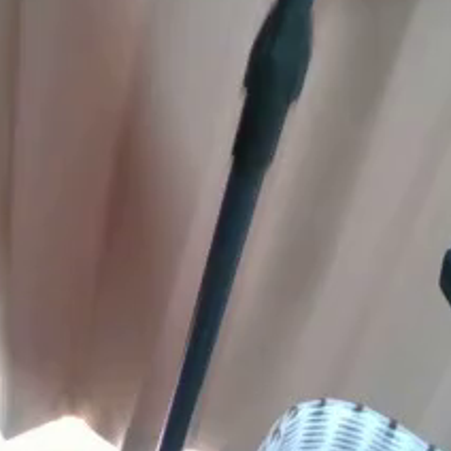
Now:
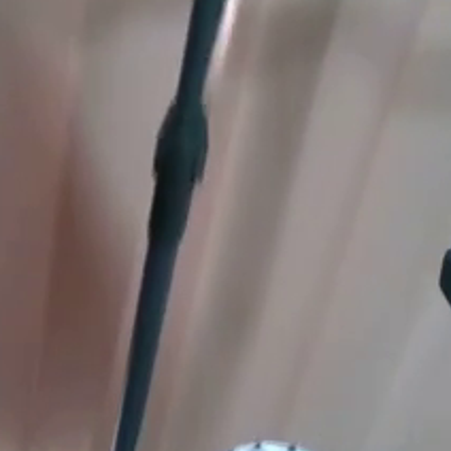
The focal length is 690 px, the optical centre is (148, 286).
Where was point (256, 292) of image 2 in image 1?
[323, 243]
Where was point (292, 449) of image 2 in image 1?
[358, 410]
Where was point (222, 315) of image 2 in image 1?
[284, 266]
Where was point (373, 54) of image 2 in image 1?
out of view
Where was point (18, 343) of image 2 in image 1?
[68, 285]
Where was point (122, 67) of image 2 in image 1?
out of view
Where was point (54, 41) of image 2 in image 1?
out of view
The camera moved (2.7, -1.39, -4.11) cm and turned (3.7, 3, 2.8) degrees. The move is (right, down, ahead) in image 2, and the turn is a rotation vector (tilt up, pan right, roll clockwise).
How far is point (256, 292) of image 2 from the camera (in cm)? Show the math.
Same point in image 1: (323, 243)
Lens distortion: small
Corrected for the turn = (323, 243) rotated by (-3.7, -3, -2.8) degrees = (283, 280)
Shift in x = 283 − 256 = 27 px
Pixels from centre = 283 − 148 = 135 px
Depth = (focal length × move right − pixels from centre × move ahead) ÷ shift = (690 × 2.7 − 135 × (-4.11)) ÷ 27 = (1863 − (-554.85)) ÷ 27 = 2417.85 ÷ 27 = 89.5 cm
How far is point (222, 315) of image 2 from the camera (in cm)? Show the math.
Same point in image 1: (284, 266)
Lens distortion: small
Corrected for the turn = (284, 266) rotated by (-3.7, -3, -2.8) degrees = (247, 305)
Shift in x = 247 − 222 = 25 px
Pixels from centre = 247 − 148 = 99 px
Depth = (focal length × move right − pixels from centre × move ahead) ÷ shift = (690 × 2.7 − 99 × (-4.11)) ÷ 25 = (1863 − (-406.89)) ÷ 25 = 2269.89 ÷ 25 = 90.8 cm
